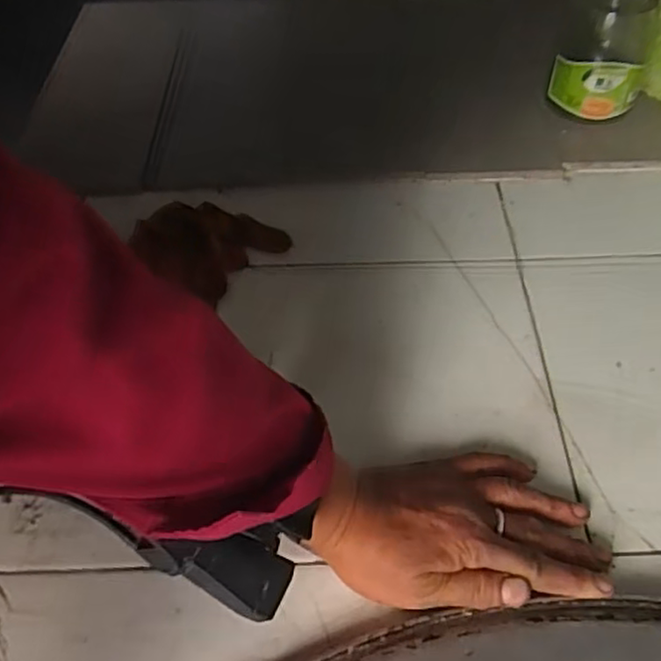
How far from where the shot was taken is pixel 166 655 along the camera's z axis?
14.92 inches

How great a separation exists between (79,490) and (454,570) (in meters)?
0.200

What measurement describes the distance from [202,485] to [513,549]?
18.3cm

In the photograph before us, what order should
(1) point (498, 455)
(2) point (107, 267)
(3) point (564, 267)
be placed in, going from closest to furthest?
(2) point (107, 267)
(1) point (498, 455)
(3) point (564, 267)

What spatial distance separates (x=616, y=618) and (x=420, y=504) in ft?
0.401

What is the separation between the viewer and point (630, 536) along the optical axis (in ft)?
1.344

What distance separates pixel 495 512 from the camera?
1.298 ft

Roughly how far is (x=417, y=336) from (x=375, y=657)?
0.763ft

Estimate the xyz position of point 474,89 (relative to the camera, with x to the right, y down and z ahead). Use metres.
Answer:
(0.188, -0.315, 0.857)

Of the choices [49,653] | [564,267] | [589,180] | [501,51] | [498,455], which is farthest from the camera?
[501,51]

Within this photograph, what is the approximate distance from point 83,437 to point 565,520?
0.945ft

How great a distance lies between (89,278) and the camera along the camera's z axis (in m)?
0.245

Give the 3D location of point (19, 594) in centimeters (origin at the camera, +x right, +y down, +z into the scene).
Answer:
(-18.2, 15.5, 40.2)

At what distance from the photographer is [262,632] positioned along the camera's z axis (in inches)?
15.11

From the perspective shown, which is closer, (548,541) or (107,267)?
(107,267)

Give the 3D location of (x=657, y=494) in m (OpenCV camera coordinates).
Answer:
(0.210, 0.105, 0.424)

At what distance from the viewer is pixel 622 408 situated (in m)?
0.466

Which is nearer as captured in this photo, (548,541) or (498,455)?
(548,541)

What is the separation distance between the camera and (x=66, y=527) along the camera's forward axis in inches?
16.76

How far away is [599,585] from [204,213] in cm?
40.7

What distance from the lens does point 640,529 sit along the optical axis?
0.412 m

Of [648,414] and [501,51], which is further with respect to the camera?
[501,51]

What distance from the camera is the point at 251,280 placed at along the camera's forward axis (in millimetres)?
557
